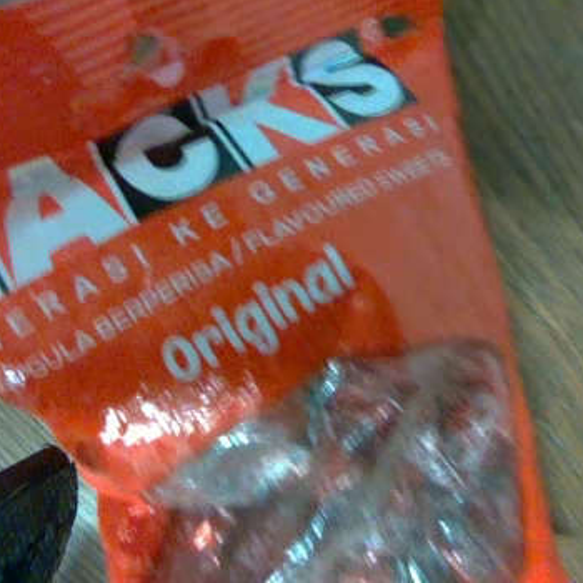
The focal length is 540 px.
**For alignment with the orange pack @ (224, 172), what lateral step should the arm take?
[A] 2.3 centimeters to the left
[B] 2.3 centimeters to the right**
A

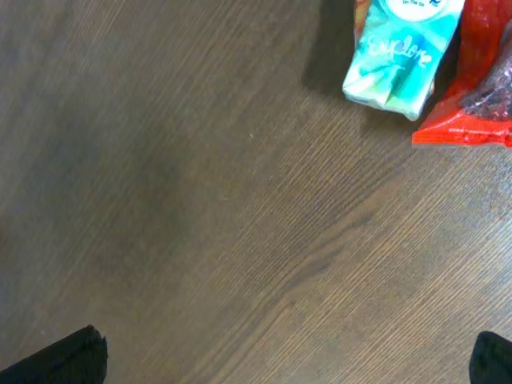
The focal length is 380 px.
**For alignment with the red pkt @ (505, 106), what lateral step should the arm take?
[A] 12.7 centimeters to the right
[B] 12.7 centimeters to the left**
A

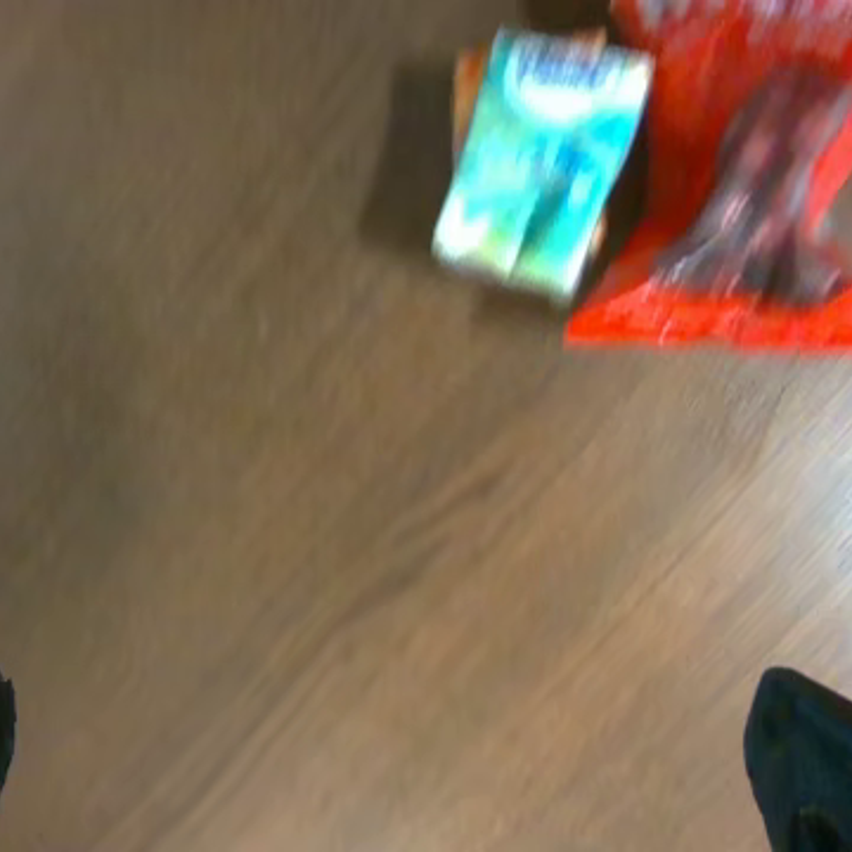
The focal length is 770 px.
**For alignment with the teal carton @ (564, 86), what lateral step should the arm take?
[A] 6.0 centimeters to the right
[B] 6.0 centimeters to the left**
A

